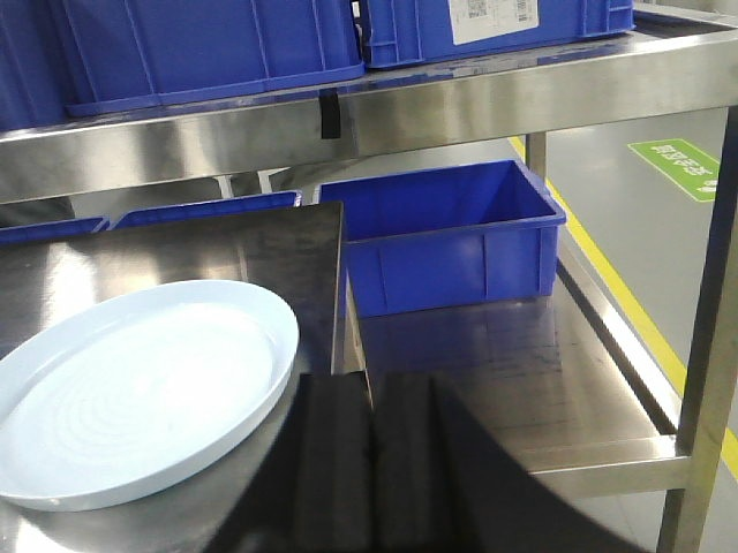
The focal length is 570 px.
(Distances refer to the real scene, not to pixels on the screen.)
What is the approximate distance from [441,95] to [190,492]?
376mm

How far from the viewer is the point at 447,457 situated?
0.282ft

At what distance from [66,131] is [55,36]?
0.191 m

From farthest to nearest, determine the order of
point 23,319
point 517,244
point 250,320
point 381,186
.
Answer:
point 381,186 → point 517,244 → point 23,319 → point 250,320

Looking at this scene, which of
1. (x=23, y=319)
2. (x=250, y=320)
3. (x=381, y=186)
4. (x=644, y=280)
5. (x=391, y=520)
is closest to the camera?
(x=391, y=520)

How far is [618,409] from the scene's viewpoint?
824mm

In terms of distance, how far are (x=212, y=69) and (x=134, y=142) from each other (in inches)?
6.99

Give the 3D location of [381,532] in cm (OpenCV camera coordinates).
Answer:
(0.2, 3.6, 7.6)

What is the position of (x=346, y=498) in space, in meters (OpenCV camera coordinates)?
(-0.003, 0.033, 0.079)

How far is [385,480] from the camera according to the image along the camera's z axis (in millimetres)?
85

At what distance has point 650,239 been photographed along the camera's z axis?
2166mm

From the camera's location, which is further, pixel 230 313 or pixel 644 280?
pixel 644 280

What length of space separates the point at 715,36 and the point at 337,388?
535 millimetres

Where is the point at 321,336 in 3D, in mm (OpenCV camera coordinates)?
(-31, 51, 366)

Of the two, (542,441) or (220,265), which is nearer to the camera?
(220,265)

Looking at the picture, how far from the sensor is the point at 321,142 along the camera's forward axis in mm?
526

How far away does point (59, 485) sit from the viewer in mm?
279

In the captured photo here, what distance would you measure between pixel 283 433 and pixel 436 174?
1221mm

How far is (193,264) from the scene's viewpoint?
49.0cm

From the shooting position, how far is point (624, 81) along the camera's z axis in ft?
1.637

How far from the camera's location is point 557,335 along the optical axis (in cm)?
99.7

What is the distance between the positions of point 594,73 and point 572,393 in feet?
1.745

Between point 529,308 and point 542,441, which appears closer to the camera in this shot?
point 542,441
